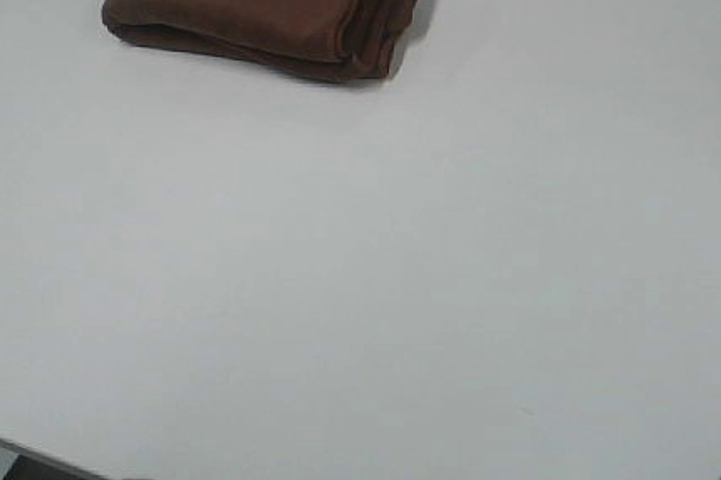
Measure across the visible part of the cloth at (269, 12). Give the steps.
Real span ≈ 18.1 cm
Edges: (103, 12), (411, 12)
Span in the image = 411 − 103 = 308 px
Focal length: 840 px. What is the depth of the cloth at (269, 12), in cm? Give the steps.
Distance = focal length × real span / span in the image = 840 × 18.1 / 308 = 49.4 cm
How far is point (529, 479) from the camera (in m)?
0.361
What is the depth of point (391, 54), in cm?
50.0
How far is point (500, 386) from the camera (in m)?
0.384
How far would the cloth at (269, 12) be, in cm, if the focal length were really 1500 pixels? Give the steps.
Distance = focal length × real span / span in the image = 1500 × 18.1 / 308 = 88.1 cm
